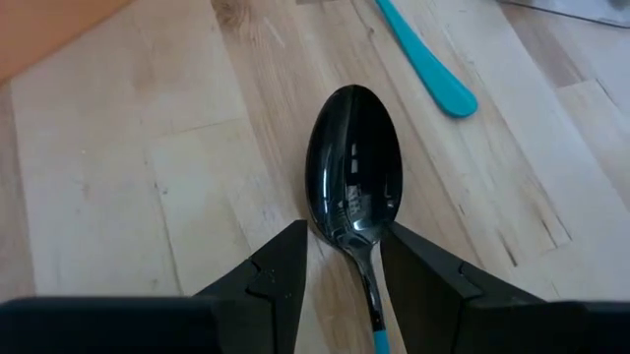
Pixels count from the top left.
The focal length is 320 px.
A vertical line starts at the photo's centre and slides sideways. To cross the teal handle at (456, 99) before reaching a side edge, which way should it slide, left or right? right
After the wrist spins the camera 360 degrees about its viewing axis, where does the teal handle at (456, 99) appear, left or right? right
